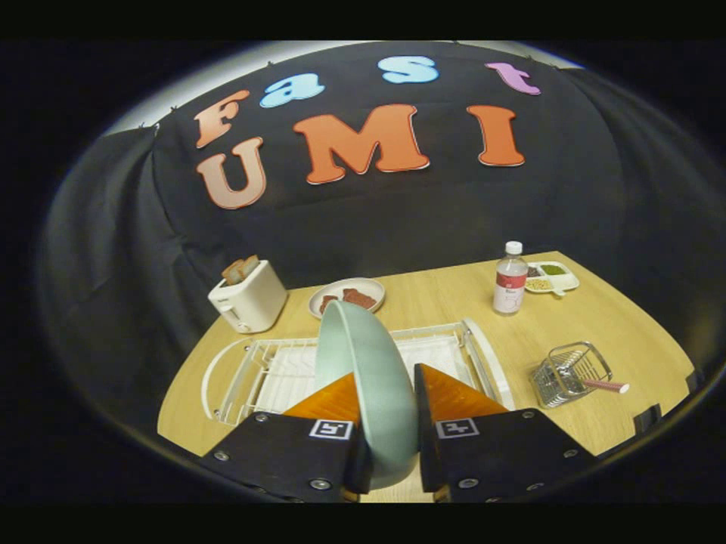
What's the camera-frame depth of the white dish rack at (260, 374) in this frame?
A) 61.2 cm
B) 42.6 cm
B
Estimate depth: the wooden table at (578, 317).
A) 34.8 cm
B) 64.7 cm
A
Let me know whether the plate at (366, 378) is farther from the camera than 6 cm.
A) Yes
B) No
A
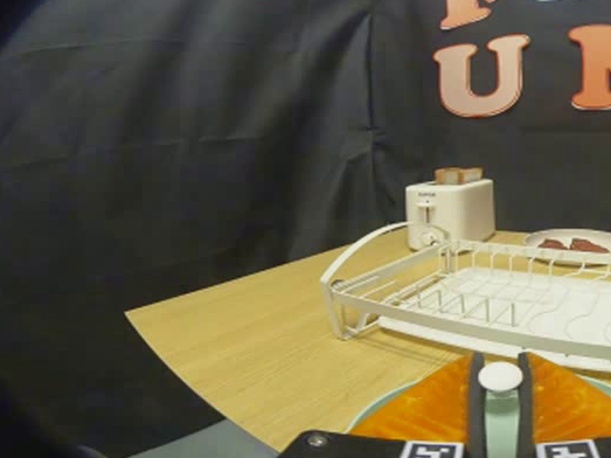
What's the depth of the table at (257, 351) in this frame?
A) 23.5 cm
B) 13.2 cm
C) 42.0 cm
C
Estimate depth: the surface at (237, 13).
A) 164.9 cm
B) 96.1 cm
B
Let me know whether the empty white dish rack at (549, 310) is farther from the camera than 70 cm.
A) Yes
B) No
B
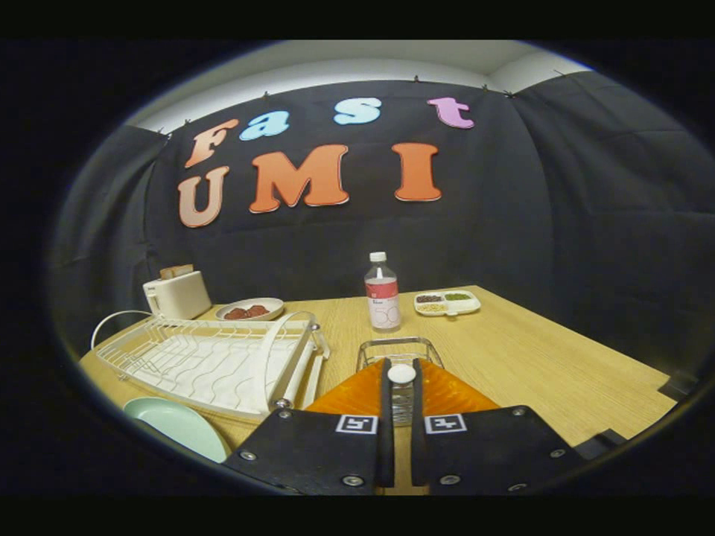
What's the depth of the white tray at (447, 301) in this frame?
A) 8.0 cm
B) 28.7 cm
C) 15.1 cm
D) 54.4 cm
D
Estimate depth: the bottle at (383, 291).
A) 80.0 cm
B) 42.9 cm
B
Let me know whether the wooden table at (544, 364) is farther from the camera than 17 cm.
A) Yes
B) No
A
